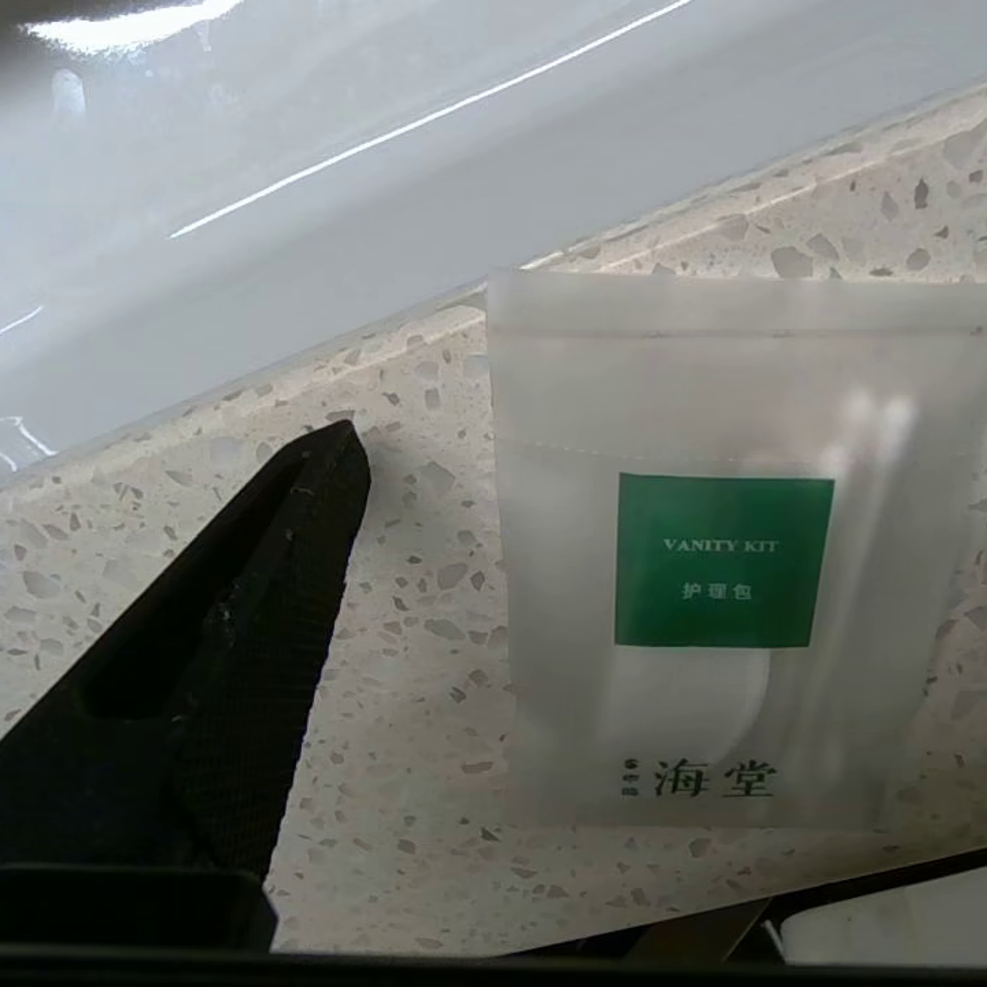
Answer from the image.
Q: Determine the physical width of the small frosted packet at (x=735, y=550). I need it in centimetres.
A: 6.7 cm
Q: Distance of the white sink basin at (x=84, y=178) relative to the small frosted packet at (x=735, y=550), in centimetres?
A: 21.6 cm
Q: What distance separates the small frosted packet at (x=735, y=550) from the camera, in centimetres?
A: 13.2 cm
